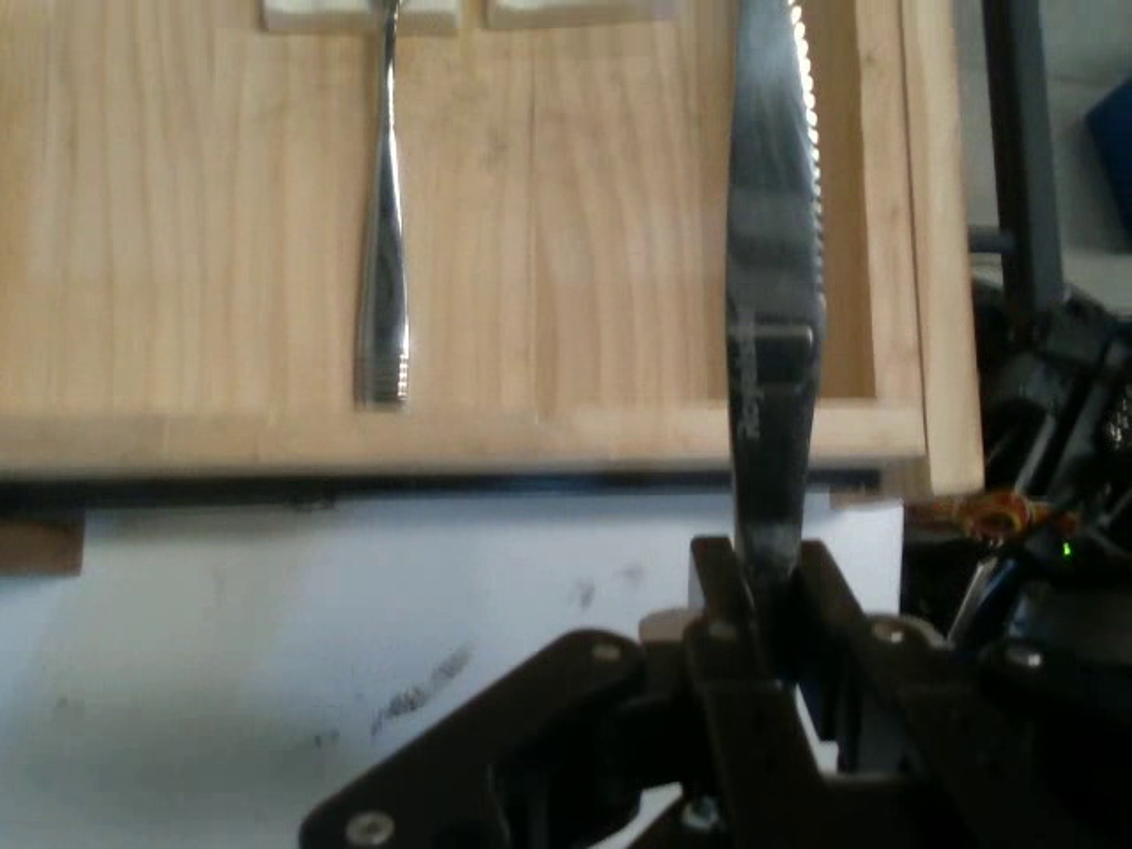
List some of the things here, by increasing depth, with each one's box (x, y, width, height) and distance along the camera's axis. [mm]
silver metal utensil: [356, 0, 53, 405], 412 mm
wooden drawer: [0, 0, 982, 492], 417 mm

